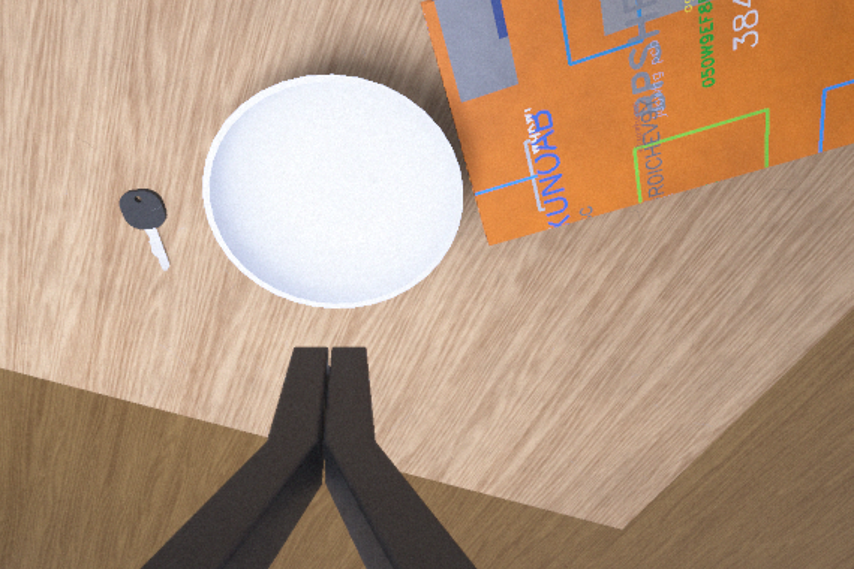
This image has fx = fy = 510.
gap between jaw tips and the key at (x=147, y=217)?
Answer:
approximately 18.7 centimetres
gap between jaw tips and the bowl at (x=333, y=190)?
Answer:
approximately 14.6 centimetres
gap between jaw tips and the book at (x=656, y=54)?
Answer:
approximately 20.3 centimetres
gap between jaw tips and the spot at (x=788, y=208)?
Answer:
approximately 28.2 centimetres
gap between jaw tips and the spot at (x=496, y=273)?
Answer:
approximately 18.5 centimetres
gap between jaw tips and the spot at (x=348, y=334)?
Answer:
approximately 19.0 centimetres
